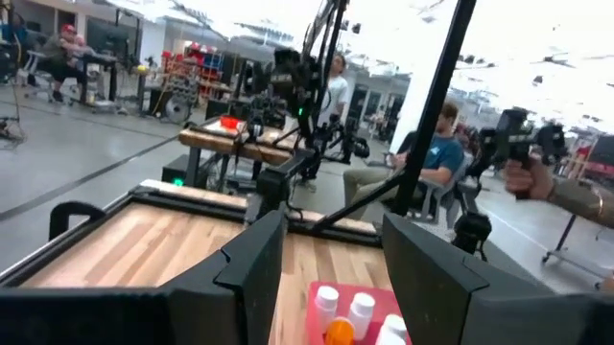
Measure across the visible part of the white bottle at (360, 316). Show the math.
True span: about 3.8 cm
Opposite edges: (348, 313), (370, 319)
Span in the image = sqrt((370 - 348)^2 + (319 - 313)^2) = 23 px
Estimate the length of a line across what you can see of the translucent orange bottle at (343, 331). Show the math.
True span: about 4.4 cm
Opposite edges: (326, 331), (353, 331)
Span in the image = 353 - 326 = 27 px
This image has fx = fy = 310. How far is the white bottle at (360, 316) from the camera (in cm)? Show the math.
Distance = focal length * true span / span in the image = 310 * 3.8 / 23 = 51.2 cm
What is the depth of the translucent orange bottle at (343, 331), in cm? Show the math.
Distance = focal length * true span / span in the image = 310 * 4.4 / 27 = 50.5 cm
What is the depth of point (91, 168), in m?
3.09
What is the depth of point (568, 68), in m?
4.21
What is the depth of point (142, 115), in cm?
522.8
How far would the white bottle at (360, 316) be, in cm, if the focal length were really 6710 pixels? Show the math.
Distance = focal length * true span / span in the image = 6710 * 3.8 / 23 = 1108.6 cm
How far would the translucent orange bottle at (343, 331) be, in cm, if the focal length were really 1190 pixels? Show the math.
Distance = focal length * true span / span in the image = 1190 * 4.4 / 27 = 193.9 cm
